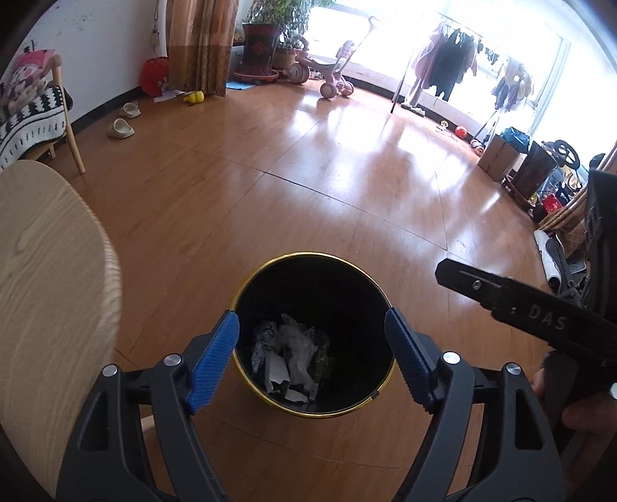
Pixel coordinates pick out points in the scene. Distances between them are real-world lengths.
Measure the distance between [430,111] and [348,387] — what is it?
120.77 inches

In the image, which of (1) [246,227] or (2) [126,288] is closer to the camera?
(2) [126,288]

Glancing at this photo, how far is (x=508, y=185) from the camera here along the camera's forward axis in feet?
5.454

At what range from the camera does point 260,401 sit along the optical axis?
0.421 meters

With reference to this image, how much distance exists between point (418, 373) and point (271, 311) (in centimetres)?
40.9

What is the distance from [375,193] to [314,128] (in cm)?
60.4

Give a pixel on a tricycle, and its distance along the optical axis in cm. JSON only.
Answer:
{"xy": [332, 81], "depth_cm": 166.5}

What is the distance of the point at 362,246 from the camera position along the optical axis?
0.754 metres

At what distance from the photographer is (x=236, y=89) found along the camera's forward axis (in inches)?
59.60

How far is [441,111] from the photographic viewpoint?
7.245ft

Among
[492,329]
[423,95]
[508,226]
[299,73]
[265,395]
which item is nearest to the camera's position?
[265,395]

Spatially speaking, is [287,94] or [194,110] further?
[287,94]

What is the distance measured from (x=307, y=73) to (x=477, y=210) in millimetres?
1921

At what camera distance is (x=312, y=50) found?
1968 mm

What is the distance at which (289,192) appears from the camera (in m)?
0.840

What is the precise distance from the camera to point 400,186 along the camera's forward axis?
1055 mm

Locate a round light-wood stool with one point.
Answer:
[46,270]

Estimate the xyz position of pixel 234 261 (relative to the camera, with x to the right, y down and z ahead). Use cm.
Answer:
(-20.6, 3.0, 62.0)

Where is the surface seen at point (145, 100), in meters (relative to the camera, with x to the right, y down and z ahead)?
(-1.293, -1.181, 1.242)
